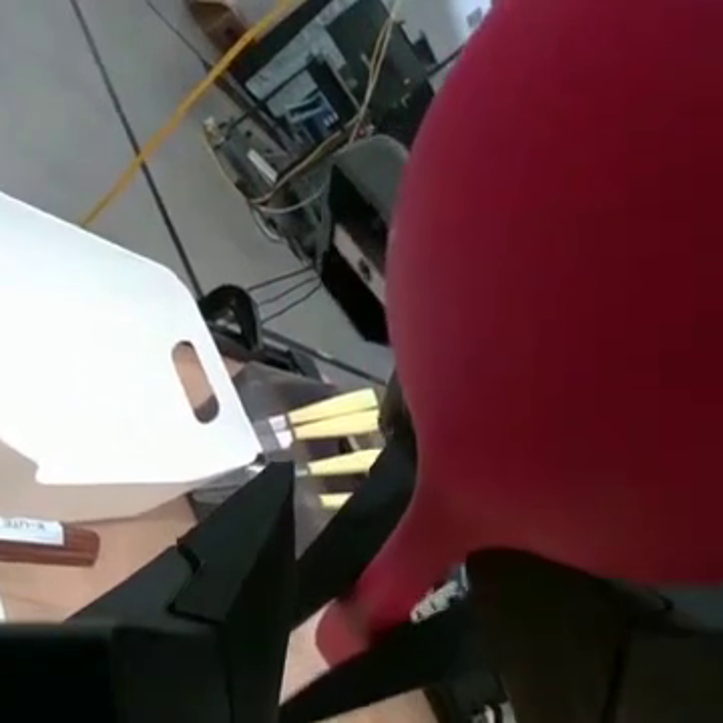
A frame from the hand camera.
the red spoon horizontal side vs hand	right
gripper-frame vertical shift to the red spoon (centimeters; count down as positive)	-4.6
